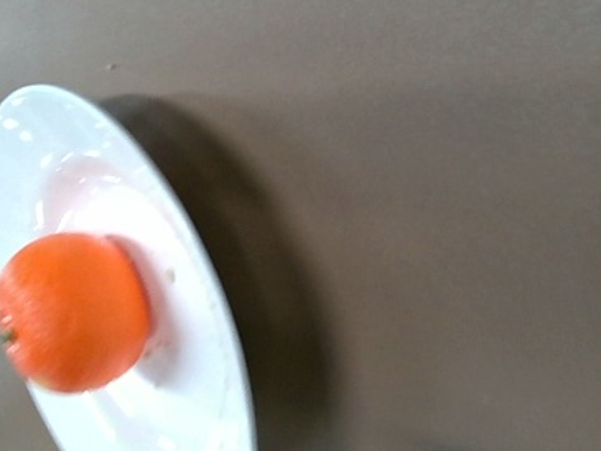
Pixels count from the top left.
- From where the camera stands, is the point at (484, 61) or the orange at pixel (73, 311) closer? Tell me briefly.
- The point at (484, 61).
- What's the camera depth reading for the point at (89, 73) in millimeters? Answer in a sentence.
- The camera is 275 mm from the point at (89, 73).
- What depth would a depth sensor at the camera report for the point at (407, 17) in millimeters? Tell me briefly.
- Estimated at 165 mm.
